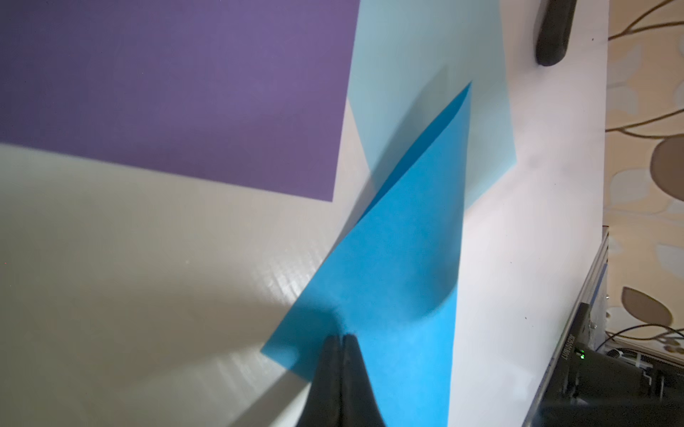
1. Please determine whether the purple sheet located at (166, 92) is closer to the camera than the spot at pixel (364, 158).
Yes
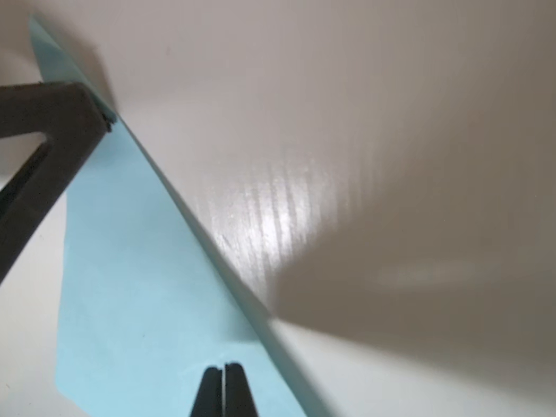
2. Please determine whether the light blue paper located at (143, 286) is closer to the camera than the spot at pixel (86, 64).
No
